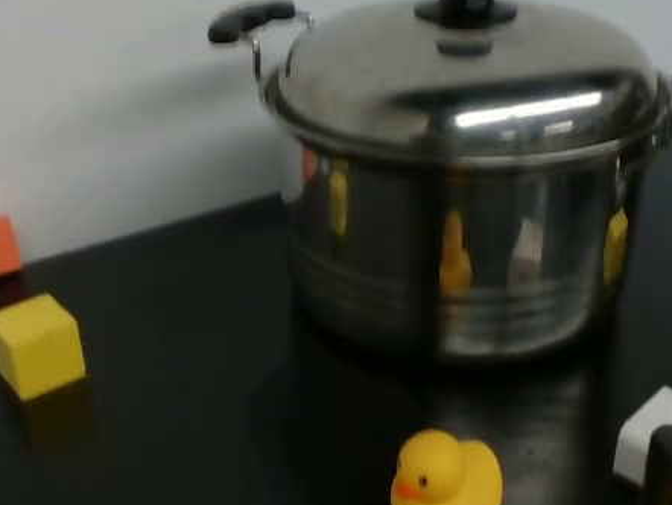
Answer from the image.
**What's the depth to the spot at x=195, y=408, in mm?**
483 millimetres

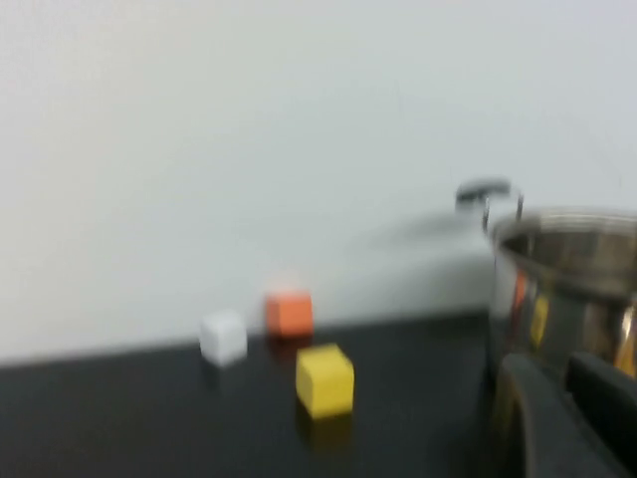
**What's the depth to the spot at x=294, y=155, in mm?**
572 millimetres

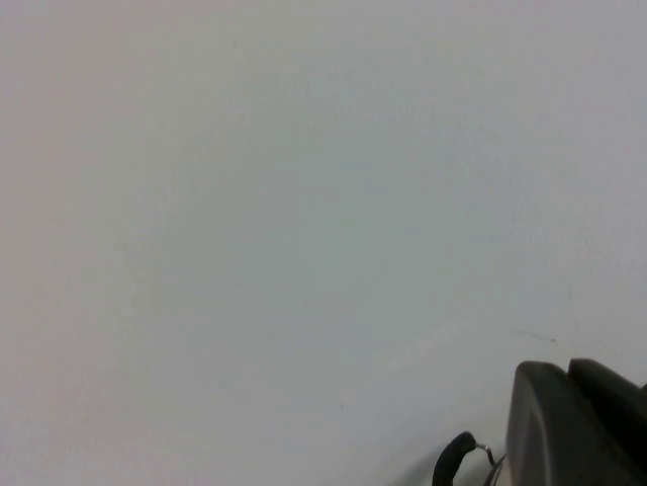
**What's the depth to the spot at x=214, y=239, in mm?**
532 millimetres

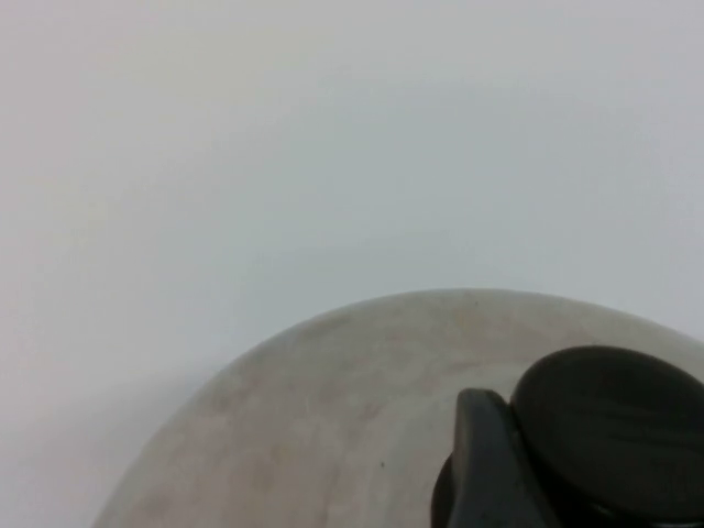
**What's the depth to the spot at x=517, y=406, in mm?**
97 millimetres

